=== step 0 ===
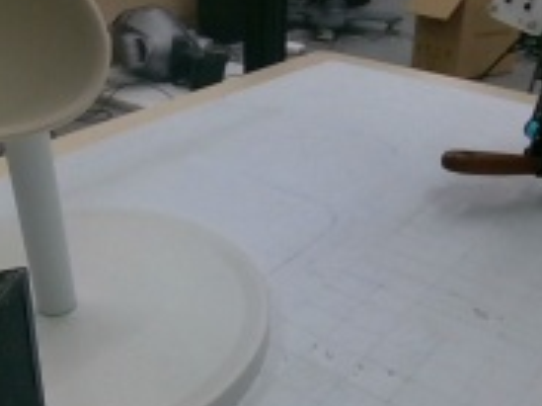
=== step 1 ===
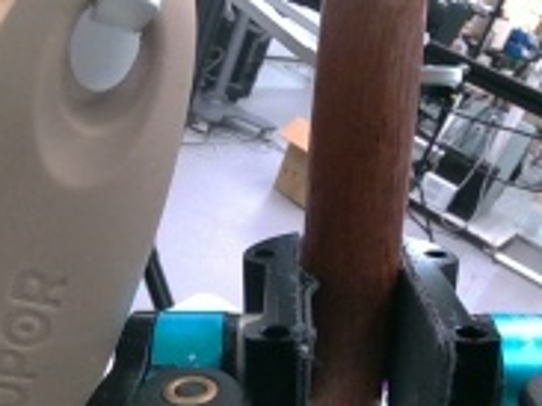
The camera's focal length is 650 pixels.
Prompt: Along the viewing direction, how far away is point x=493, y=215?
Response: Point x=493, y=215 sits about 405.2 cm away.

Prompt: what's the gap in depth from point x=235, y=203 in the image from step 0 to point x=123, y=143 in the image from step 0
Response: Approximately 9.0 cm.

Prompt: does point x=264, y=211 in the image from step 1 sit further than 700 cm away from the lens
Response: No

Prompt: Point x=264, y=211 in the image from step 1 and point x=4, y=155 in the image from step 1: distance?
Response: The distance is about 280.4 cm.

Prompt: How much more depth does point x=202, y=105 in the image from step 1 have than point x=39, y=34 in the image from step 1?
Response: About 372.2 cm.

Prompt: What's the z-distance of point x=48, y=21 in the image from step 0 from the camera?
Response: Maybe 20.1 cm.

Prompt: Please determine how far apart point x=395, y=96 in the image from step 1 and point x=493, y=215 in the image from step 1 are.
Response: Close to 419.7 cm.

